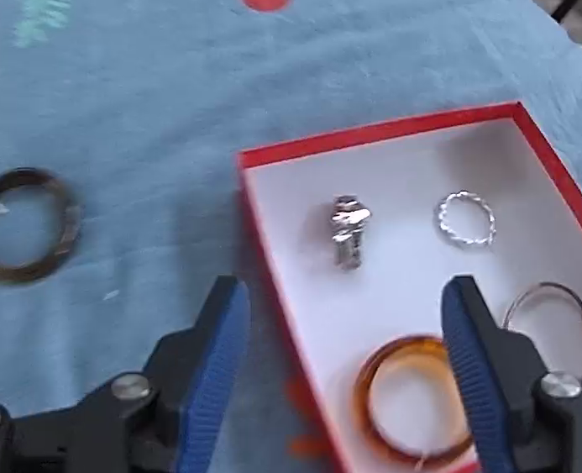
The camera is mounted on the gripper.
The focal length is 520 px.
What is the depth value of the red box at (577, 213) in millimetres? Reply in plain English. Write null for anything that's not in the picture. It's roughly 305mm from the lens.
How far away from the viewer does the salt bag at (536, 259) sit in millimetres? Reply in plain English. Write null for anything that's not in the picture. null
